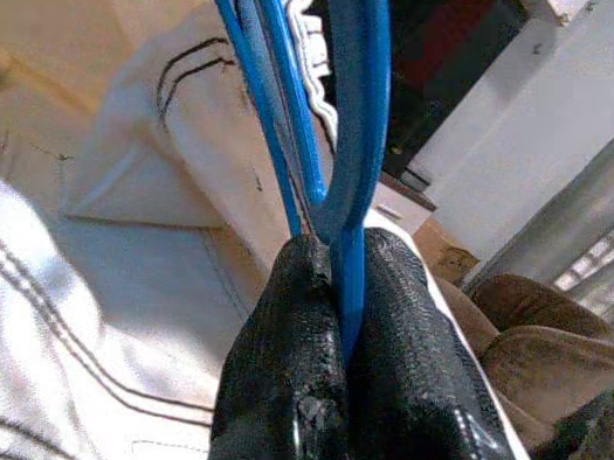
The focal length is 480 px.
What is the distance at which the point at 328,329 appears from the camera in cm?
6.5

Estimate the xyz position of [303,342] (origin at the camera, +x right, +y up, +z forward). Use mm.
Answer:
(-1, -15, 62)

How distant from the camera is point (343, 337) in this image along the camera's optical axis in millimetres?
70

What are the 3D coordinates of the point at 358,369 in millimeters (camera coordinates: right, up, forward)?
(7, -20, 68)

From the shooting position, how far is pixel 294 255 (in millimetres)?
78

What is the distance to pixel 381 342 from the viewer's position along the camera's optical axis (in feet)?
0.217

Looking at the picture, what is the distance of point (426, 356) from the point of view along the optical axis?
62 millimetres

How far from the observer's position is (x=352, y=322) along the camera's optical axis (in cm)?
7.0

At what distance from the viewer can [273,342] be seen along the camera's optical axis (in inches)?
2.52

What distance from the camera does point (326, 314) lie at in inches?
2.65

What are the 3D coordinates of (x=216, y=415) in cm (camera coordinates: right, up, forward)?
(-1.3, -2.6, 6.7)

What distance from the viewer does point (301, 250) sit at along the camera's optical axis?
7.8 centimetres
